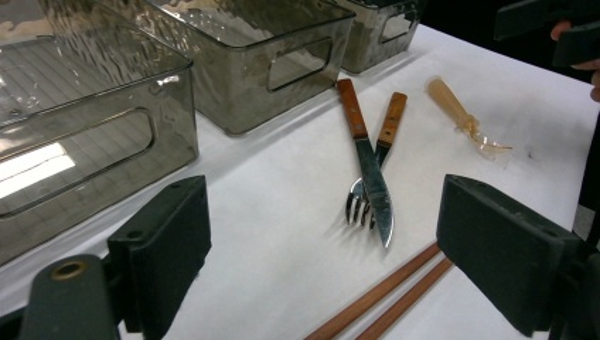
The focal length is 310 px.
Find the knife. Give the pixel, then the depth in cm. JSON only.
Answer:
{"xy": [368, 163], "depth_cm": 24.3}

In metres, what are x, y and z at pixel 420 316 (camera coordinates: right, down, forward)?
(0.067, 0.081, 0.169)

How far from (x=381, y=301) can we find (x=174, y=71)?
174 millimetres

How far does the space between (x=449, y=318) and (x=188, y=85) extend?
0.663 feet

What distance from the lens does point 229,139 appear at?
25.3 cm

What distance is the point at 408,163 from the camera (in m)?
0.263

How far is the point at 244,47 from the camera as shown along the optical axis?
0.203 metres

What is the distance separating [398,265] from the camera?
19.1 cm

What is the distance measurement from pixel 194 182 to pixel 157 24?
0.698 ft

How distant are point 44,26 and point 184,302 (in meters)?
0.342

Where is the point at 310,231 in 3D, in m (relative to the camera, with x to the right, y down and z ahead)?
(0.007, 0.040, 0.200)

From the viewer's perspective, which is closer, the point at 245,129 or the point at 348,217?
the point at 348,217

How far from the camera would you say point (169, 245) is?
70 millimetres

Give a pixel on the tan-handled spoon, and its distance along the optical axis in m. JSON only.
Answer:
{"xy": [459, 118], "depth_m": 0.315}

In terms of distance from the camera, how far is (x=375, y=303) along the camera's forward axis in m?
0.171

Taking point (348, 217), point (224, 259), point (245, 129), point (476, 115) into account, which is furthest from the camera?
point (476, 115)

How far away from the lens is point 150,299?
0.214 ft

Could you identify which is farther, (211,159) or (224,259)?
(211,159)

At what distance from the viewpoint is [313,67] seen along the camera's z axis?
0.341 meters
